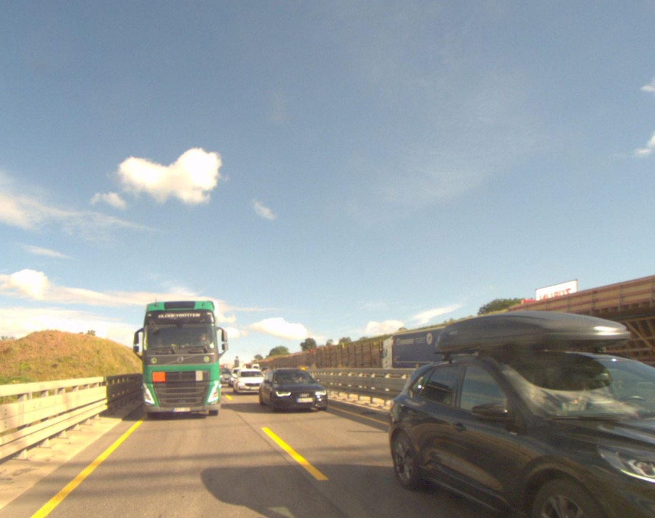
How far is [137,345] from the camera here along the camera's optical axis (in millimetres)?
14239

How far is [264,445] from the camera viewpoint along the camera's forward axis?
983 cm

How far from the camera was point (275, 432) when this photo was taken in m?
11.9

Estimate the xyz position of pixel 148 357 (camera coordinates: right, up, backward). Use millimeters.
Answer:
(-5326, -2771, -13783)

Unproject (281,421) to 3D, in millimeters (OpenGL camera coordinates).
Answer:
(-1341, -4718, -14242)

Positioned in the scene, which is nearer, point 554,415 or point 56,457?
point 554,415

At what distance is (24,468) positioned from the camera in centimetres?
672

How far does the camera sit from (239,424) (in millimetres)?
13403

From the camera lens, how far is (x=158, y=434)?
11463mm

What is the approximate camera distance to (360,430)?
484 inches

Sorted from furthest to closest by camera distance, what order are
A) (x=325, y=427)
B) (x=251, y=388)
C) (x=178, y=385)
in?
(x=251, y=388) → (x=178, y=385) → (x=325, y=427)

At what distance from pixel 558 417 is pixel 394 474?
1.92 meters

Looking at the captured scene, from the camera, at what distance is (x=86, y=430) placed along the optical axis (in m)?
11.5

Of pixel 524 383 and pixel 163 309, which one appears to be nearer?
pixel 524 383

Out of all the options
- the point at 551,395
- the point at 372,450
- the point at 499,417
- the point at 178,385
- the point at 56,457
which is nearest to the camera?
the point at 551,395

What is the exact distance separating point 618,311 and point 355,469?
27.4 m

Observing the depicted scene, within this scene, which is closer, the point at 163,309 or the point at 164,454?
the point at 164,454

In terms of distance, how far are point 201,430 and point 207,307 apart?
14.3 ft

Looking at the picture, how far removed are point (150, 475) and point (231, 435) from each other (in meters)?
4.47

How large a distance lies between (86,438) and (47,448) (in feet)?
6.50

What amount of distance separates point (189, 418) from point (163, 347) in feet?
8.31

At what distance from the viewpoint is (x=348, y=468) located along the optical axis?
7.72 meters

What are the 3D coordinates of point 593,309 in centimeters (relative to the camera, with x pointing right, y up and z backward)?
(1429, -317, -3204)
